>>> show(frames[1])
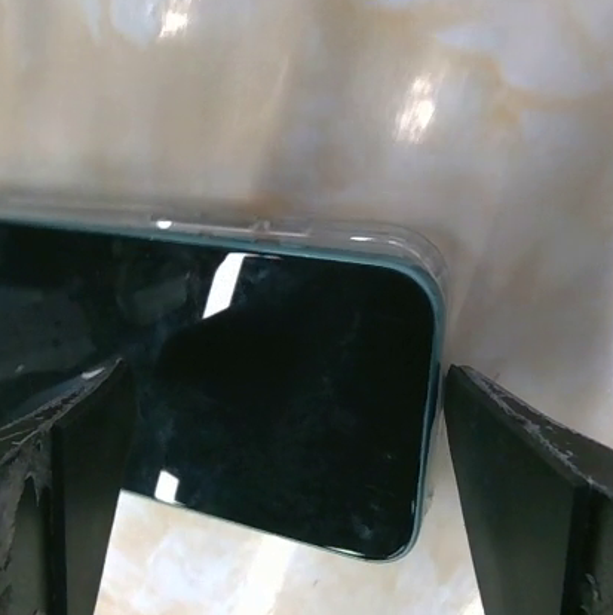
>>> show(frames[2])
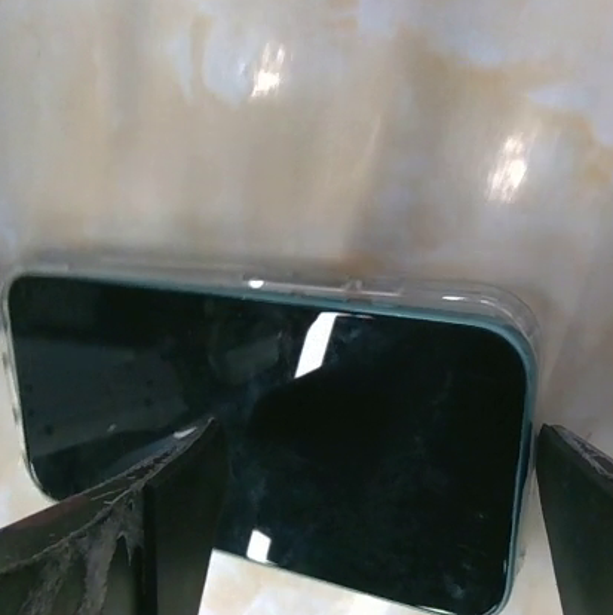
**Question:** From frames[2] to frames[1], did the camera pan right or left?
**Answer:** right

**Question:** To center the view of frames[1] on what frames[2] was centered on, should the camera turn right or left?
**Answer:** left

